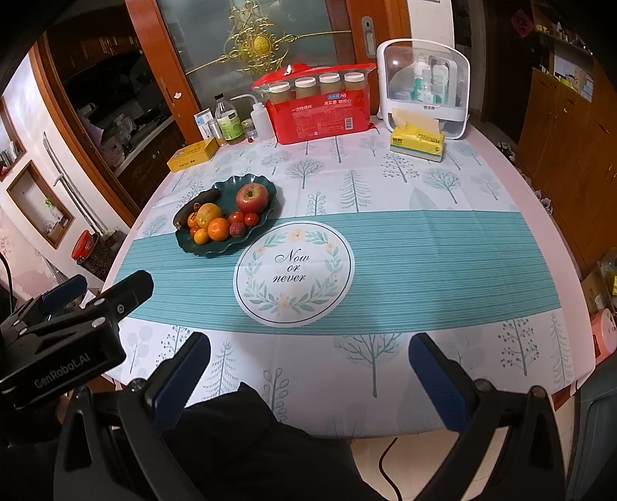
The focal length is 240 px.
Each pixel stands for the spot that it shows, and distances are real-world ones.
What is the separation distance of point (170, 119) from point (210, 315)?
6.731 feet

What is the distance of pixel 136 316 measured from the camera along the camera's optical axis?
1.276 ft

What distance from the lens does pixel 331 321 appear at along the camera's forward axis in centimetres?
32.1

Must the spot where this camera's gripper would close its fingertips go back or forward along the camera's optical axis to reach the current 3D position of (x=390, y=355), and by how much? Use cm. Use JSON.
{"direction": "forward", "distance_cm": 14.9}

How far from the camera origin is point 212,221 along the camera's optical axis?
42.8 centimetres

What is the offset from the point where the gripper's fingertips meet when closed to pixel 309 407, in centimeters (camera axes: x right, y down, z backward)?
(-0.1, 14.3, -13.0)

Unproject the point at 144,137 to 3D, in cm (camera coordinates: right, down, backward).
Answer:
(-125.9, -97.8, -127.9)

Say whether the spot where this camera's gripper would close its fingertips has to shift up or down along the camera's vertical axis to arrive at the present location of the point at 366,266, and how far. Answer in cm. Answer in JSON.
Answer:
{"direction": "up", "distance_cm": 3.4}

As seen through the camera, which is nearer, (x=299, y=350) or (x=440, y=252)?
(x=299, y=350)

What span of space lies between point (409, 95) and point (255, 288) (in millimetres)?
630

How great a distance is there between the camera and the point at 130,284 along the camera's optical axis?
0.11m

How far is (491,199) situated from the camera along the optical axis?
0.39 meters

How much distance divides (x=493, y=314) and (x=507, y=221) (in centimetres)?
22.3

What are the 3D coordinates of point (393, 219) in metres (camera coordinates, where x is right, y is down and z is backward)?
(0.153, -0.083, -0.403)

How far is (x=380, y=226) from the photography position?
1.311 ft

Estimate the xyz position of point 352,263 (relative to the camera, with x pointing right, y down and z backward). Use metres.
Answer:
(0.068, -0.003, -0.369)

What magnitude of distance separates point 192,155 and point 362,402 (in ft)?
2.76

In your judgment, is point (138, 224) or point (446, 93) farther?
point (138, 224)

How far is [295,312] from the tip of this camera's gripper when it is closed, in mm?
214

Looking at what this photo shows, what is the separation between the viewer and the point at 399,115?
48.3 centimetres

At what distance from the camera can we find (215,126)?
0.69m

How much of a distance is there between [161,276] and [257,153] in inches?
17.73

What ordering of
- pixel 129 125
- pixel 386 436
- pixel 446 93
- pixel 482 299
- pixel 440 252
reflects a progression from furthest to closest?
pixel 129 125 → pixel 446 93 → pixel 440 252 → pixel 482 299 → pixel 386 436

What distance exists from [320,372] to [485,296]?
27.2 centimetres

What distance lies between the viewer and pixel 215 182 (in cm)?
59.6

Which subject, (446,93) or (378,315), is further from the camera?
(446,93)

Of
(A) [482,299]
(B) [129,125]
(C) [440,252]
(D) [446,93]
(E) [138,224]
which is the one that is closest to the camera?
(A) [482,299]
